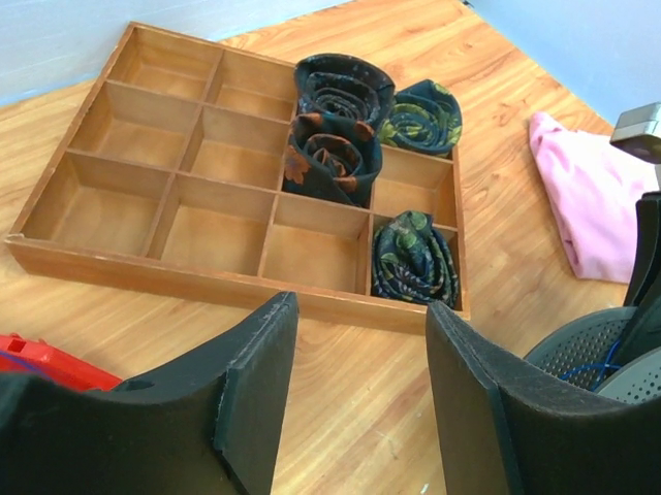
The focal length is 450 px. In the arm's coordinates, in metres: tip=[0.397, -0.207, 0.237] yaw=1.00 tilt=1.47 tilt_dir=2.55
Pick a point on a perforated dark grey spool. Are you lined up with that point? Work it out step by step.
Perforated dark grey spool: at (575, 345)
Going straight down, the gripper lands at: (295, 439)
Gap right in the picture ≈ 0.160 m
Gap up in the picture ≈ 0.042 m
Picture right, in the arm's axes = (cos(yaw), sin(yaw)) = (cos(1.00), sin(1.00)) = (0.540, 0.841)
Picture up, in the arm's axes = (-sin(yaw), cos(yaw)) = (-0.841, 0.540)
Move = gap right × picture right + gap up × picture up = 0.160 × (0.540, 0.841) + 0.042 × (-0.841, 0.540) = (0.051, 0.157) m
New position = tip + move = (0.397, -0.207) + (0.051, 0.157) = (0.448, -0.050) m
Length of the move = √(0.051² + 0.157²) = 0.165 m
Lined up (within 0.02 m)? 0.165 ≥ 0.02, so no
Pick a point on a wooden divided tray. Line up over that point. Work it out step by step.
Wooden divided tray: at (159, 216)
Going straight down, the gripper lands at: (295, 439)
Gap right in the picture ≈ -0.125 m
Gap up in the picture ≈ 0.142 m
Picture right, in the arm's axes = (cos(yaw), sin(yaw)) = (cos(1.00), sin(1.00)) = (0.540, 0.841)
Picture up, in the arm's axes = (-sin(yaw), cos(yaw)) = (-0.841, 0.540)
Move = gap right × picture right + gap up × picture up = -0.125 × (0.540, 0.841) + 0.142 × (-0.841, 0.540) = (-0.187, -0.028) m
New position = tip + move = (0.397, -0.207) + (-0.187, -0.028) = (0.210, -0.235) m
Length of the move = √((-0.187)² + (-0.028)²) = 0.189 m
Lined up already (within 0.02 m)? 0.189 ≥ 0.02, so no
